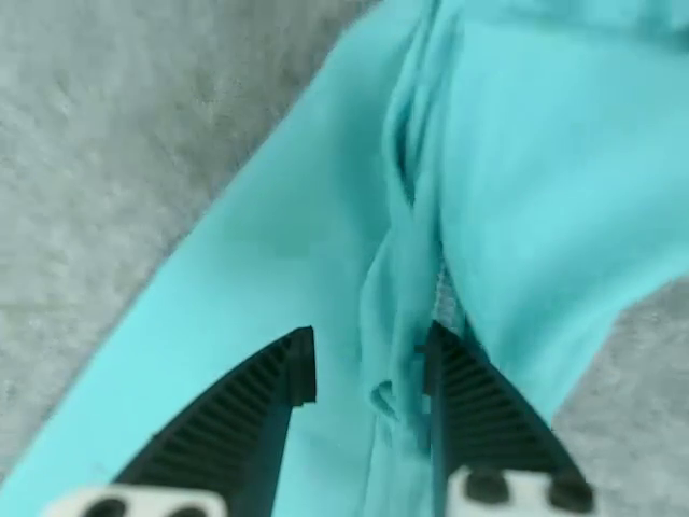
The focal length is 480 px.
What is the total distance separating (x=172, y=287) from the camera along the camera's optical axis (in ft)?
0.538

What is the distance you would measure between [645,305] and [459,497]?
10.8 cm

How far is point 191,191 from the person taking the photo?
0.524ft

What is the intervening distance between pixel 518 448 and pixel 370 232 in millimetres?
71

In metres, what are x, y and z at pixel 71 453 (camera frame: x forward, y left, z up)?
(0.181, 0.101, -0.073)

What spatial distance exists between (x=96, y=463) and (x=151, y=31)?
0.152 m

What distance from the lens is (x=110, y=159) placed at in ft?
0.531

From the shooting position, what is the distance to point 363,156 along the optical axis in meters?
0.131

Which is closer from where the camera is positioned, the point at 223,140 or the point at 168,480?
the point at 168,480

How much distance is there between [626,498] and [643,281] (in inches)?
3.19

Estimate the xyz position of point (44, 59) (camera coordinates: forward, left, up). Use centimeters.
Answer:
(16.0, 9.8, 6.5)

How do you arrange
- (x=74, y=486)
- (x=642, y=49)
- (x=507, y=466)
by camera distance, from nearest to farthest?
(x=507, y=466)
(x=642, y=49)
(x=74, y=486)

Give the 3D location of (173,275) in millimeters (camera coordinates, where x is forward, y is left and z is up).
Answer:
(163, 57, -6)

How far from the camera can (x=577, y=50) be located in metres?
0.114

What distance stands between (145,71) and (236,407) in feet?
0.377

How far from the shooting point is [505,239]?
0.406 ft

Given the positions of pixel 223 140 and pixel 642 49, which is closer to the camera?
pixel 642 49

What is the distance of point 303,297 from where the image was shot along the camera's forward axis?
0.144 metres

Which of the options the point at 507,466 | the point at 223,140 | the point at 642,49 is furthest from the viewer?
the point at 223,140

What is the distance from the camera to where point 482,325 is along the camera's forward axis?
13.0 centimetres

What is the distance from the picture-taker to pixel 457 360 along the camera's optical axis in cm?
10.8

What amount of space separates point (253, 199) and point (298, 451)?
8.2 centimetres

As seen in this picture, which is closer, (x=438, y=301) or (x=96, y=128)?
(x=438, y=301)
